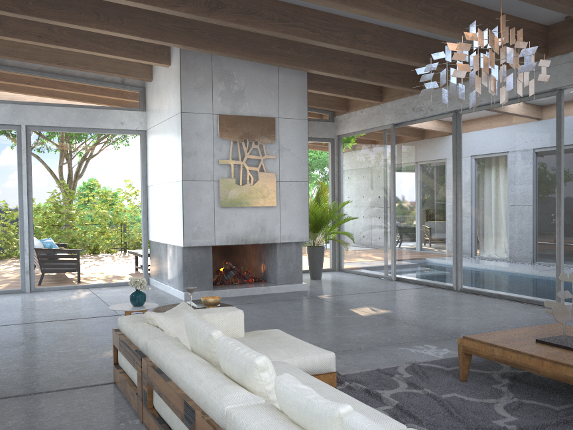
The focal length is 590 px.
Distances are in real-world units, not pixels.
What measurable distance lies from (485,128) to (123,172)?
5.88 metres

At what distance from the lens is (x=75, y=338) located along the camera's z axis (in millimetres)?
5972

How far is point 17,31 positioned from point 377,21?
4.73 metres

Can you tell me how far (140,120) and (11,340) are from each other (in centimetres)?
515

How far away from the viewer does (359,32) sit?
7.52 metres

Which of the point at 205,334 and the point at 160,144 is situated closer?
the point at 205,334

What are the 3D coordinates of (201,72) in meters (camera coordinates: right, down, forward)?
(-1.22, -2.04, 8.45)

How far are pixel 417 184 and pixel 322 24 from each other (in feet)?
11.9

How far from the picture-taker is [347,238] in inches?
460

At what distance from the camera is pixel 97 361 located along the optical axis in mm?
5058

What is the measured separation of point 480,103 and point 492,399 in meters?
5.44

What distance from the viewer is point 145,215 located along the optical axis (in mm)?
10208

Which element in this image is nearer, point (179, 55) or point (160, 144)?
point (179, 55)

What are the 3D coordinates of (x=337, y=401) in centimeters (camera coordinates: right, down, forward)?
(26, 97, 304)

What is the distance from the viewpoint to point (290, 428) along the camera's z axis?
83.3 inches

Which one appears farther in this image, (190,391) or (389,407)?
(389,407)

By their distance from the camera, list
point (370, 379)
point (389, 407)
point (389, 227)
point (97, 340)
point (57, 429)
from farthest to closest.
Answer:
point (389, 227) > point (97, 340) > point (370, 379) > point (389, 407) > point (57, 429)

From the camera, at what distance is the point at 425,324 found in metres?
6.56

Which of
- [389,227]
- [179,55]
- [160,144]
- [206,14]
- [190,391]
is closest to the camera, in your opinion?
[190,391]

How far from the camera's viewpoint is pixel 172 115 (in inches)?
344

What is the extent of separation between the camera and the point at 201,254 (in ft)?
28.2

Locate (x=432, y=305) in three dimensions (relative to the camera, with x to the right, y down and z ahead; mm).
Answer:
(1923, 1192, 7763)

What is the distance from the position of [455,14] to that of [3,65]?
6.82 metres
